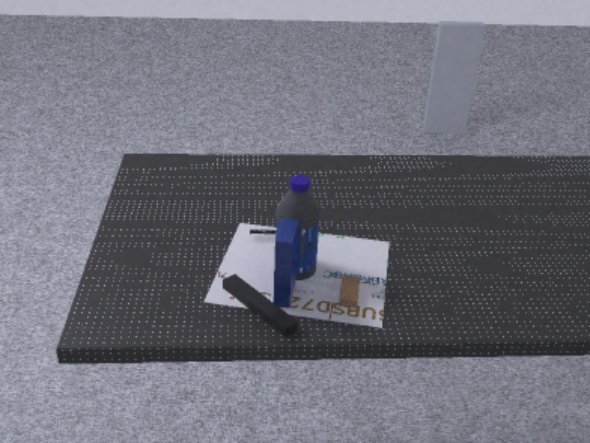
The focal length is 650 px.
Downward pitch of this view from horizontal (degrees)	32
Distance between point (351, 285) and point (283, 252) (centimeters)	13.9
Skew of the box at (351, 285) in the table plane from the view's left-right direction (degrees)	82
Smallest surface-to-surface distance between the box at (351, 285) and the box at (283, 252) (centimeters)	7.0
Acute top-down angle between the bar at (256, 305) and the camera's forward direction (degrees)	44
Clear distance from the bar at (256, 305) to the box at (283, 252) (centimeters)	0.7
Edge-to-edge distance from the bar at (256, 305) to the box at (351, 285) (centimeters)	8.1
